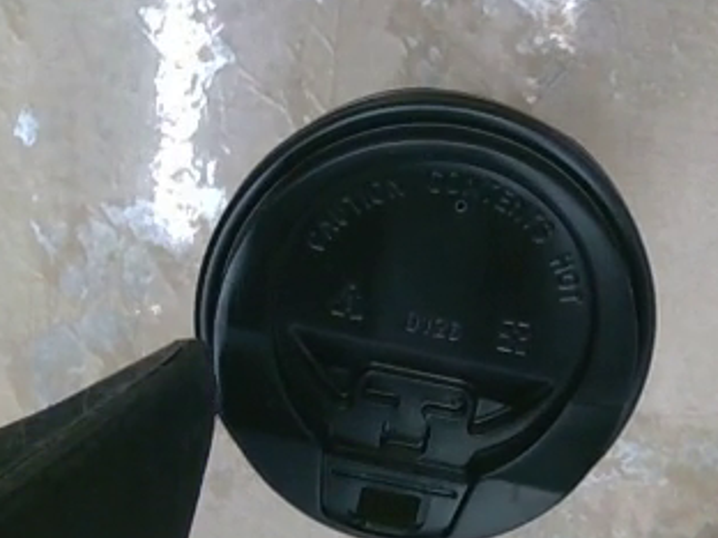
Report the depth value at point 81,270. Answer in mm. 277mm
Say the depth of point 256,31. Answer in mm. 254mm
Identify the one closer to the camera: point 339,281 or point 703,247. Point 339,281
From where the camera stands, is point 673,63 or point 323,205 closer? Point 323,205
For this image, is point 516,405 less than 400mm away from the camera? Yes
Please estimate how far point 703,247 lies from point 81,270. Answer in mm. 183mm
